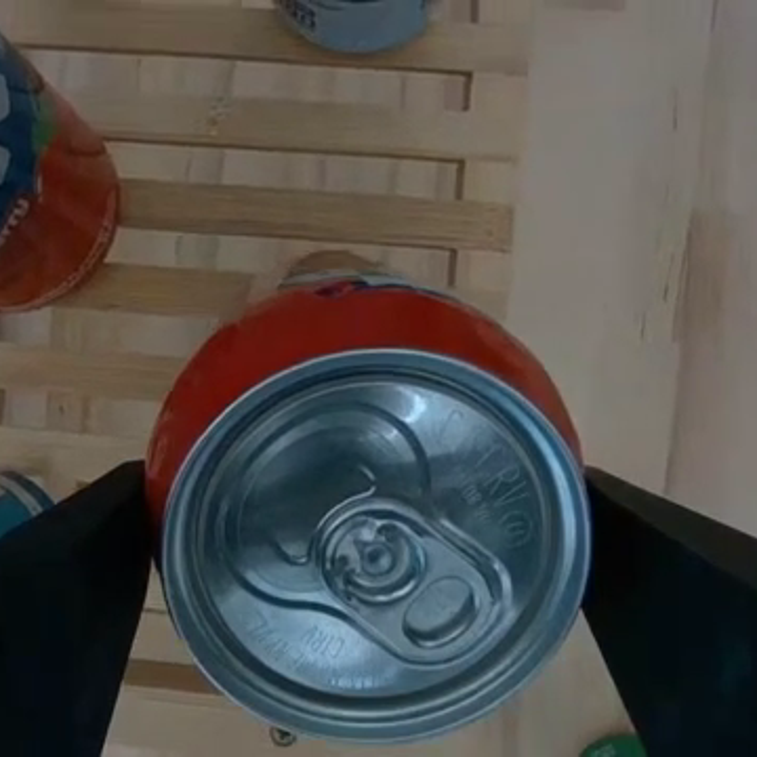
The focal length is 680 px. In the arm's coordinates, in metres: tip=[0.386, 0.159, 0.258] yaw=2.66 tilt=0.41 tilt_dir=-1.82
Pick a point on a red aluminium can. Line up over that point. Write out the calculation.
Red aluminium can: at (360, 524)
Where the gripper would land: (376, 504)
Error right in the image ~ -0.002 m
Error up in the image ~ 0.000 m
Image right, in the arm's axes = (cos(yaw), sin(yaw)) = (cos(2.66), sin(2.66)) = (-0.886, 0.463)
Image up, in the arm's axes = (-sin(yaw), cos(yaw)) = (-0.463, -0.886)
Move = error right * image right + error up * image up = -0.002 * (-0.886, 0.463) + 0.000 * (-0.463, -0.886) = (0.002, -0.001) m
Goal = tip + move = (0.386, 0.159) + (0.002, -0.001) = (0.388, 0.158) m
Distance to move = sqrt(0.002**2 + (-0.001)**2) = 0.002 m
Lined up before moving (within 0.02 m)? 0.002 < 0.02, so yes
